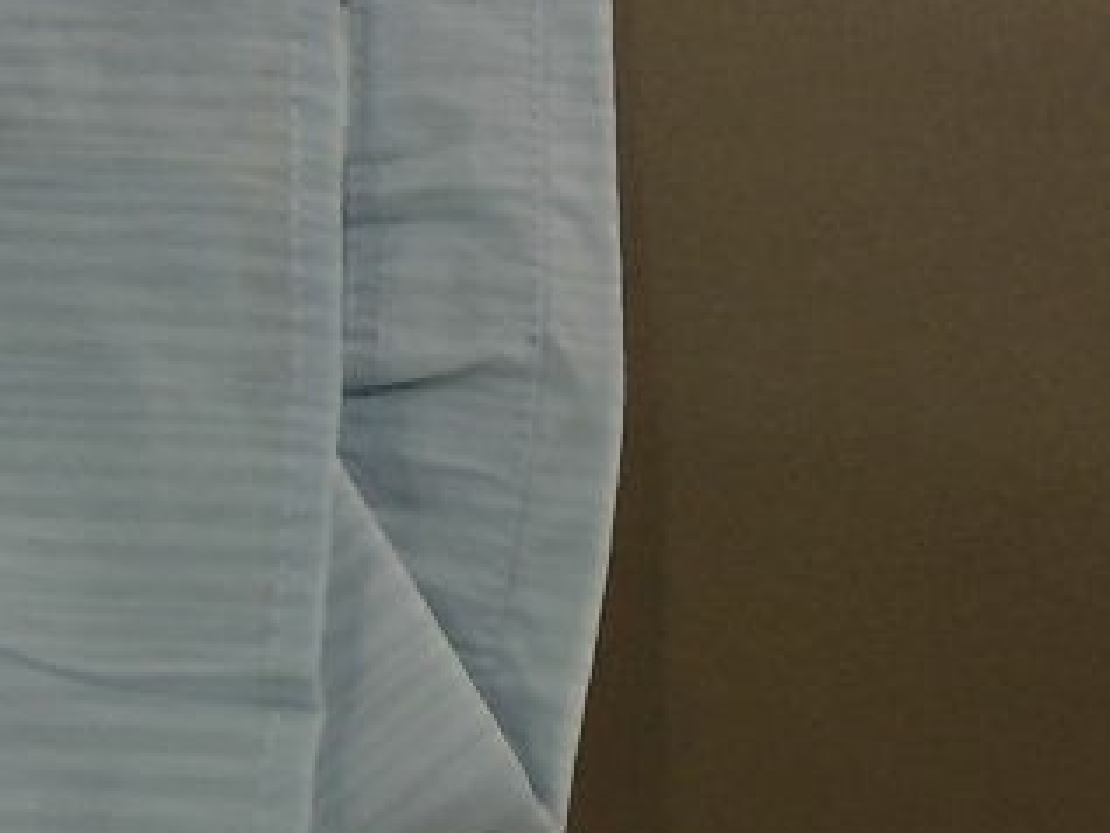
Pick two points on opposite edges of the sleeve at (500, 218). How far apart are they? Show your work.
Physical size ≈ 4.1 cm
Edge pixels: (346, 218), (616, 219)
Size in the image = √((616 - 346)² + (219 - 218)²) = 270 px
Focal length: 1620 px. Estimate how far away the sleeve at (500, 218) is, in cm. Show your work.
Depth = focal length · physical size / size in the image = 1620 · 4.1 / 270 = 24.6 cm
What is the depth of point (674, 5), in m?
0.25
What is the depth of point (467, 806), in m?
0.23
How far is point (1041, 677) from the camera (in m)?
0.23
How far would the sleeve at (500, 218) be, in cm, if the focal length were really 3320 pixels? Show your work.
Depth = focal length · physical size / size in the image = 3320 · 4.1 / 270 = 50.4 cm
